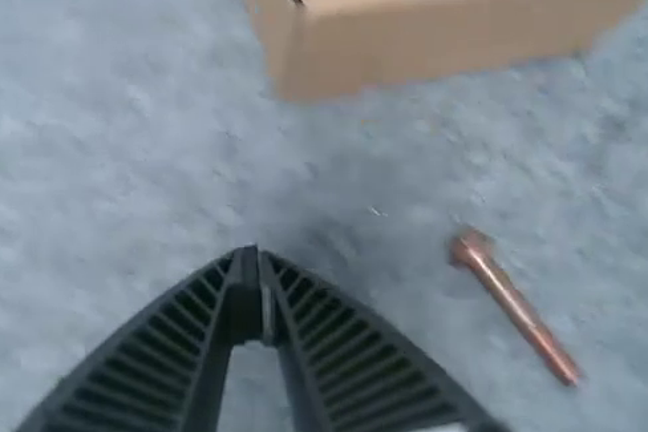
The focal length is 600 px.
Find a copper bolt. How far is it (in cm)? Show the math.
Position in the image: (470, 247)
Opposite edges: (458, 236), (578, 369)
Size in the image = √((578 - 458)² + (369 - 236)²) = 179 px
Real size ≈ 7.0 cm
Distance = focal length × real size / size in the image = 600 × 7.0 / 179 = 23.5 cm
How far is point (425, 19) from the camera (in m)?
0.265
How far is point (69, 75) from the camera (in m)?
0.275
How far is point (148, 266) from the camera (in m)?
0.238
